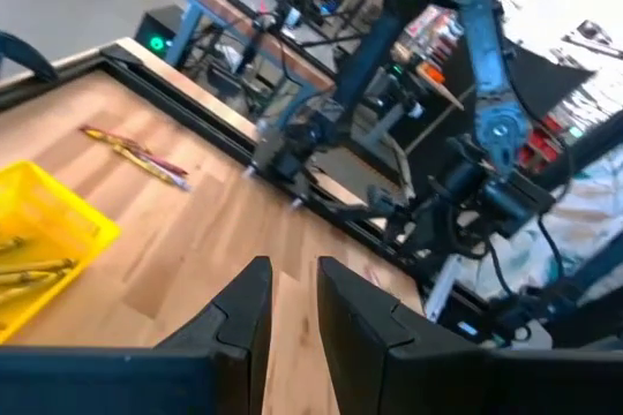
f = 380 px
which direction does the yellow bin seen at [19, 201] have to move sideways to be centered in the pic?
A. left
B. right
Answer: B
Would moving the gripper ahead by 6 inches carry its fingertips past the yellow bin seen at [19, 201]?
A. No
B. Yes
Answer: A
